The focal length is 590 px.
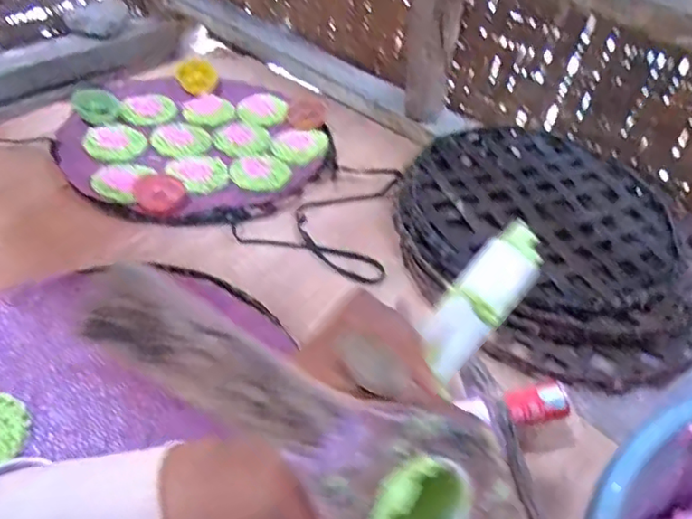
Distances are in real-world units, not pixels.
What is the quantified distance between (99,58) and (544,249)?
1.075 meters

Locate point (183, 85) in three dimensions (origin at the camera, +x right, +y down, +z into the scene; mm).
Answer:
(-258, -276, 931)

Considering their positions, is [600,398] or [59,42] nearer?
[600,398]

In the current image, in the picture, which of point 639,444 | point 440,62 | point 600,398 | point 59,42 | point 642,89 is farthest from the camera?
point 59,42

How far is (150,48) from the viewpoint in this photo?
4.491 feet

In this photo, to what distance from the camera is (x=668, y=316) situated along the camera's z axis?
0.666 m

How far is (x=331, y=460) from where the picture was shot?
19.6 cm

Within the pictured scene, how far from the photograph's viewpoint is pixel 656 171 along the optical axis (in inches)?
34.56

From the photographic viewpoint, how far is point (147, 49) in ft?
4.469

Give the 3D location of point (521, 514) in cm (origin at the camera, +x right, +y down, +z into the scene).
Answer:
(7.0, 10.1, 23.4)

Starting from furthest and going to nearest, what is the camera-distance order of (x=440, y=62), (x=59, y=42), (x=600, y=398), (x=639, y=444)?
(x=59, y=42) > (x=440, y=62) > (x=600, y=398) > (x=639, y=444)

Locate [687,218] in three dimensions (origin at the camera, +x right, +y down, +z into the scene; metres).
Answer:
(0.447, -0.054, 0.777)

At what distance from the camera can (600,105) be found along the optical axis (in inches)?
35.40

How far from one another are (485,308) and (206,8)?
1.260 meters

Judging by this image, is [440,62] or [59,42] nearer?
[440,62]

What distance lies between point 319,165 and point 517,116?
1.206ft

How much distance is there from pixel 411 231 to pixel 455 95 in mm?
413

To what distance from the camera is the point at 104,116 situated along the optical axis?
0.833m

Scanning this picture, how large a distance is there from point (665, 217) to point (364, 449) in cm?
72.6

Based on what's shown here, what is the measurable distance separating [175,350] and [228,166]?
2.169 feet

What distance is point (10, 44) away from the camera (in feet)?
4.036

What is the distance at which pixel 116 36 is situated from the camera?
1286 millimetres

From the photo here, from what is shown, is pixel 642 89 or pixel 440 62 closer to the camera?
pixel 642 89
